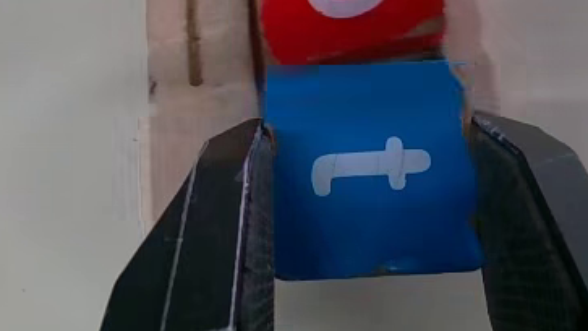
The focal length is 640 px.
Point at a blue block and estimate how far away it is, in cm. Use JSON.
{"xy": [374, 171], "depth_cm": 9.3}
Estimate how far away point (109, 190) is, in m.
0.12
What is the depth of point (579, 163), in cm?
7.7
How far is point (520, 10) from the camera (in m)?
0.13
